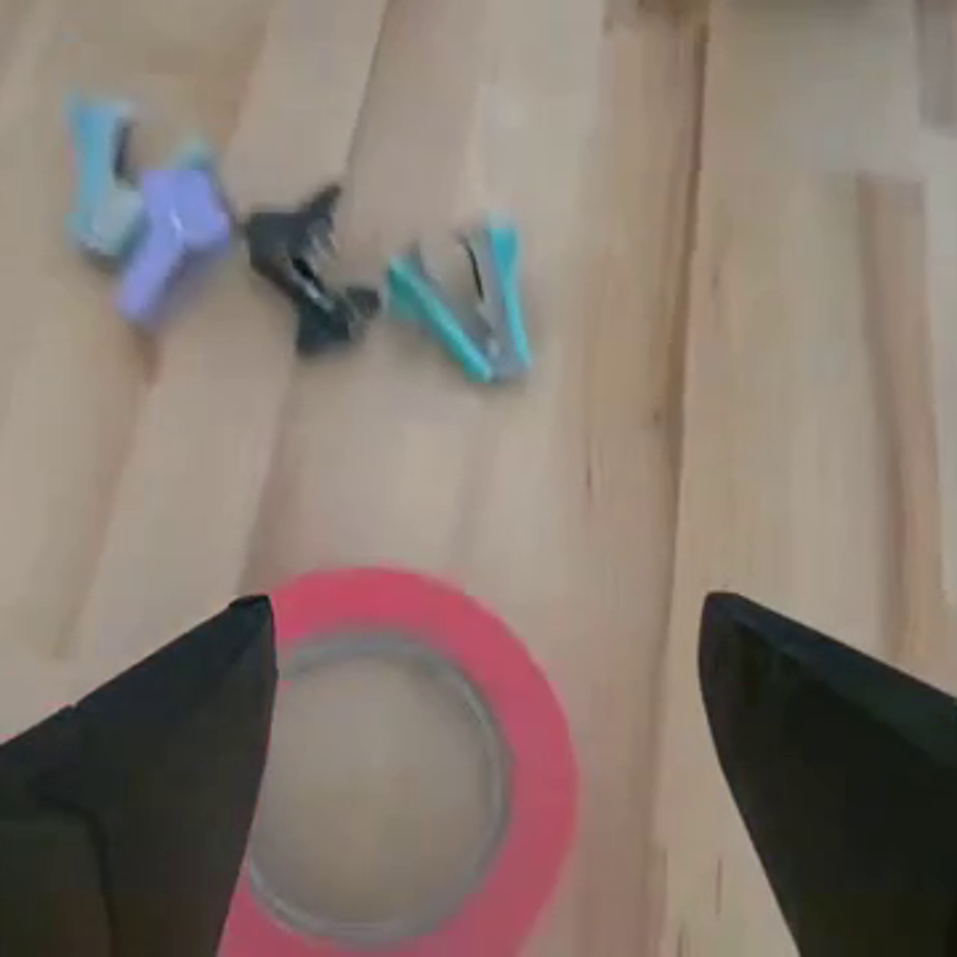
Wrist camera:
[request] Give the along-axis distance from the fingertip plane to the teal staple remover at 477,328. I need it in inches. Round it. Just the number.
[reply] 8
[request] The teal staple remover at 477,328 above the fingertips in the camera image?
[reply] yes
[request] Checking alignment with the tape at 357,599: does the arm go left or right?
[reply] left
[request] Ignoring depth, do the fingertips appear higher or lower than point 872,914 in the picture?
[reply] higher
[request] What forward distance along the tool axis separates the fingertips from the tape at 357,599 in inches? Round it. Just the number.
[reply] 6
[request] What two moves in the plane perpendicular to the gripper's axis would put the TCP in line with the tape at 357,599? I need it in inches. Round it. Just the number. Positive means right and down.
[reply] (-1, 3)
